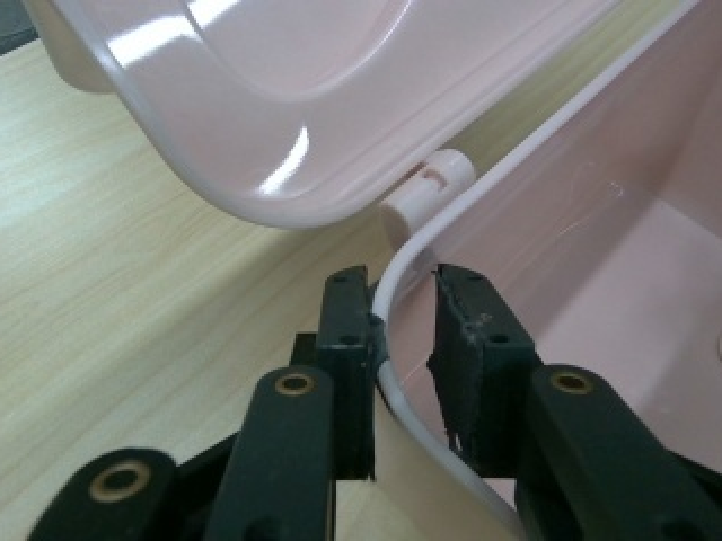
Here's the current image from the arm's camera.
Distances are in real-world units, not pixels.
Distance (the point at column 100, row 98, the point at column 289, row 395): 28.2 cm
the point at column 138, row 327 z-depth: 21.4 cm
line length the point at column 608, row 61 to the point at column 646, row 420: 23.2 cm
